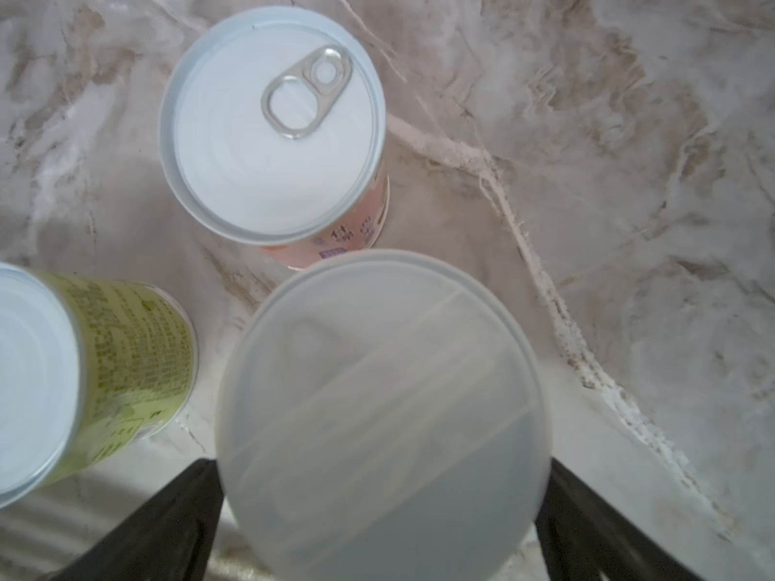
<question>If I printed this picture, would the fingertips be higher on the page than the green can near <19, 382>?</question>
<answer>Nope</answer>
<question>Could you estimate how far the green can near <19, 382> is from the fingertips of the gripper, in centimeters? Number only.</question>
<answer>12</answer>
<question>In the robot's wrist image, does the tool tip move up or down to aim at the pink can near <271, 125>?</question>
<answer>up</answer>
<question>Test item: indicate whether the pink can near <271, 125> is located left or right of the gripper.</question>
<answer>left</answer>
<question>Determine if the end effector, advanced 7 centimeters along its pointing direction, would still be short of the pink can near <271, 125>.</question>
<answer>Nope</answer>
